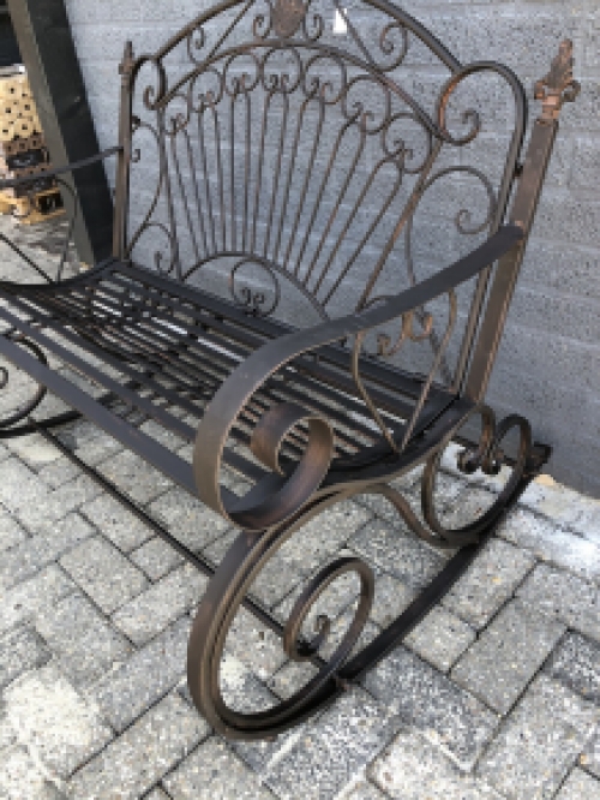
the bench leg seen at (342, 658) camera depth: 1.58m
the grey paving stone seen at (433, 705) depth value: 1.59m
3D distance between the bench leg seen at (342, 658) and the black metal bar seen at (160, 530): 0.43m
the grey paving stone seen at (433, 705) ↔ the metal armrest seen at (287, 415) distance: 0.60m
